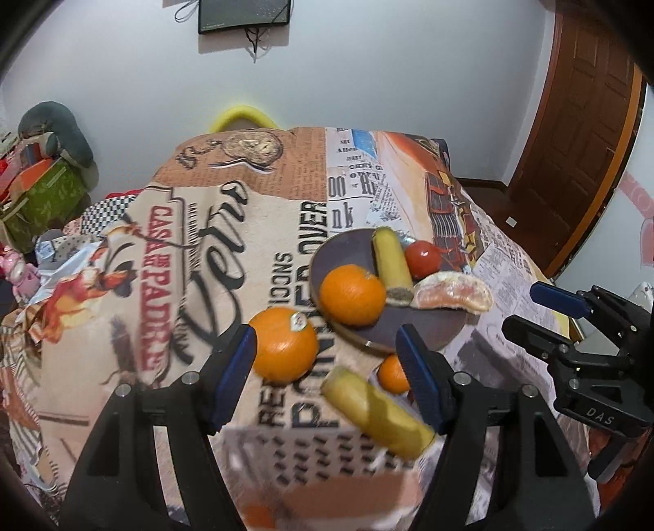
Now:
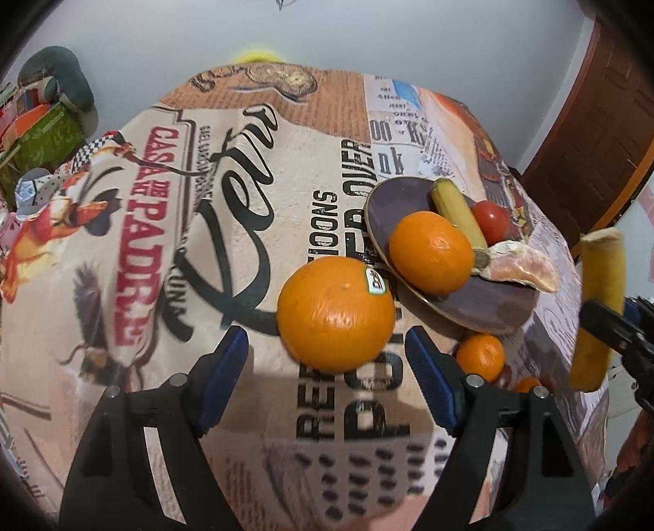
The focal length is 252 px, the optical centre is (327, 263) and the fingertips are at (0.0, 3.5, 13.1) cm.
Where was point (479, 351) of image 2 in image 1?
[394, 367]
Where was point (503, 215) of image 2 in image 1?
[434, 251]
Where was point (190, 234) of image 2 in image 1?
[188, 295]
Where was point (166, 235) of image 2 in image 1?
[171, 296]
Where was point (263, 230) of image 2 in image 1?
[237, 289]
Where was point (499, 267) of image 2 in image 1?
[429, 297]
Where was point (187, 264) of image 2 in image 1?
[187, 316]
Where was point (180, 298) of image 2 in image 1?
[184, 338]
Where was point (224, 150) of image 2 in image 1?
[207, 227]
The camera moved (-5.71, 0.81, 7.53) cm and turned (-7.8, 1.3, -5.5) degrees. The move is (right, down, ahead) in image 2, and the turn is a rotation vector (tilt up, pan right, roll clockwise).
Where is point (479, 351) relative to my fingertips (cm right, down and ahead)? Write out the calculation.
In image 1: (394, 367)
Lens distortion: too large to triangulate
Estimated depth ~ 13.7 cm
Right of the camera ~ 10.0 cm
Down from the camera ~ 5.8 cm
Offset = (right, down, depth) - fingertips = (10.0, 5.8, 13.7) - (0.0, 3.5, 13.1) = (10.0, 2.3, 0.6) cm
Between the fingers? no
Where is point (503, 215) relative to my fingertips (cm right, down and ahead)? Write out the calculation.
In image 1: (434, 251)
Lens distortion: too large to triangulate
Estimated depth ~ 21.4 cm
Right of the camera ~ 18.6 cm
Down from the camera ~ -5.1 cm
Offset = (right, down, depth) - fingertips = (18.6, -5.1, 21.4) - (0.0, 3.5, 13.1) = (18.6, -8.6, 8.3) cm
Between the fingers? no
